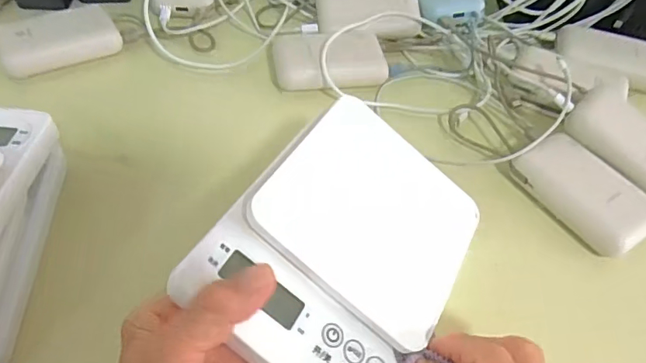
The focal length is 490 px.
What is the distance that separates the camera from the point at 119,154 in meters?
0.375

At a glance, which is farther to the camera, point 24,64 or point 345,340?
point 24,64

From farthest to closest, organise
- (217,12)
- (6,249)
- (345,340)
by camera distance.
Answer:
(217,12), (6,249), (345,340)

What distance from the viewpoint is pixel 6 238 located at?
0.962ft

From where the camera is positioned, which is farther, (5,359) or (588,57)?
(588,57)

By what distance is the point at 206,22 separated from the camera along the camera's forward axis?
498mm

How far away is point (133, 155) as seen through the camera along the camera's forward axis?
0.377 m

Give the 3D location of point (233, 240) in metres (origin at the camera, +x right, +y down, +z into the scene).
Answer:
(-0.047, 0.031, 0.256)

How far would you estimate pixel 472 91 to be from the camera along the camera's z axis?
46.8 cm

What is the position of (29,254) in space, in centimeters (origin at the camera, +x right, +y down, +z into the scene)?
(-18.7, 4.6, 30.9)

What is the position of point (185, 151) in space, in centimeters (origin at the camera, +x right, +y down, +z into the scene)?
(-11.0, -2.4, 38.9)

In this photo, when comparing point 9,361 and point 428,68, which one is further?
point 428,68

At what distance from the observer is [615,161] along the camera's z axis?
0.387 m

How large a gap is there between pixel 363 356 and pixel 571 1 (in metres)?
0.430

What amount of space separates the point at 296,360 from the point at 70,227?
0.627 ft

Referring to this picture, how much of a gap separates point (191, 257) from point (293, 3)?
361 mm

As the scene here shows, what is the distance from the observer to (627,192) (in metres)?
0.358

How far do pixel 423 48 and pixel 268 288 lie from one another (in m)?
0.356

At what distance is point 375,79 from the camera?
457 mm

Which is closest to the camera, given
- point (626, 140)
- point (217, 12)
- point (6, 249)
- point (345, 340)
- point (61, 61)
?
point (345, 340)

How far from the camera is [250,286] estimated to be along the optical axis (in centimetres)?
22.2

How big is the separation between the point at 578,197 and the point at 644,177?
5.8 cm

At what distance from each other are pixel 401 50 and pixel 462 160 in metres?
0.145
